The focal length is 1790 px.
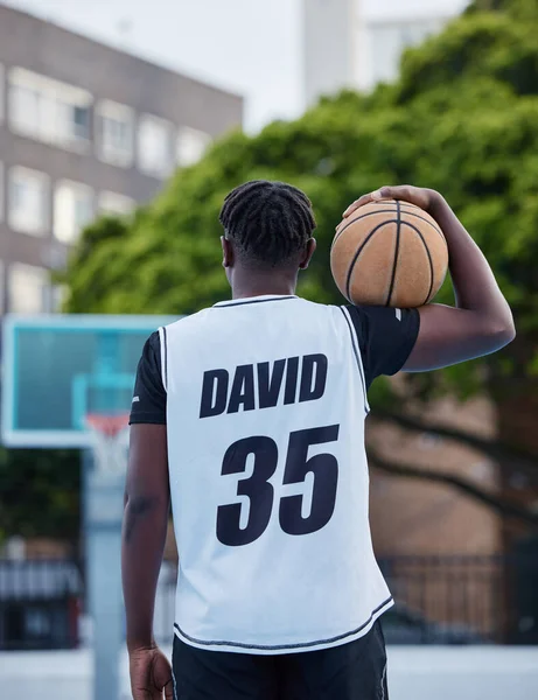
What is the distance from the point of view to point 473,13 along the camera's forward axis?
3060cm

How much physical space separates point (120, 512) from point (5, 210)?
4242cm

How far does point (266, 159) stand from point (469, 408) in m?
18.5

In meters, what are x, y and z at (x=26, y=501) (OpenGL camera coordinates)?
(-5.11, -3.18, -37.68)

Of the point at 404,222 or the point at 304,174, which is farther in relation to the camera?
the point at 304,174

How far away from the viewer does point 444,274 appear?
13.4ft

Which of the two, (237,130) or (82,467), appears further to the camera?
(82,467)

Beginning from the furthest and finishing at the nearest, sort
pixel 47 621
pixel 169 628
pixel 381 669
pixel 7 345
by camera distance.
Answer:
pixel 47 621
pixel 169 628
pixel 7 345
pixel 381 669

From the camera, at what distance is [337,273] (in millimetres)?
4162

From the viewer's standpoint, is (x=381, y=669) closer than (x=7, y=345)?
Yes

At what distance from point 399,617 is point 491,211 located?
6703 mm

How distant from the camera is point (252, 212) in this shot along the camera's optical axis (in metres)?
3.84

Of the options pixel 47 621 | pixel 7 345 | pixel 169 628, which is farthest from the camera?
pixel 47 621

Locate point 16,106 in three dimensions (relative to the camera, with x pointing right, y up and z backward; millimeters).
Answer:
(-7314, 7060, -51956)

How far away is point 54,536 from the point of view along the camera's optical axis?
128 ft

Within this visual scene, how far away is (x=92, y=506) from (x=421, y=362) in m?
6.38

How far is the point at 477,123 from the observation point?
22675 mm

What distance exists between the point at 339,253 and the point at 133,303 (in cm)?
2183

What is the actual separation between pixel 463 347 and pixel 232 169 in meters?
22.1

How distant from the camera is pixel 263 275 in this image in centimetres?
386

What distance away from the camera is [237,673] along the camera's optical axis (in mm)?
3525

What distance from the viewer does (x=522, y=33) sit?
25.3 metres

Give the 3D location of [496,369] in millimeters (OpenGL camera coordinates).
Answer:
(3322, -281, -26143)
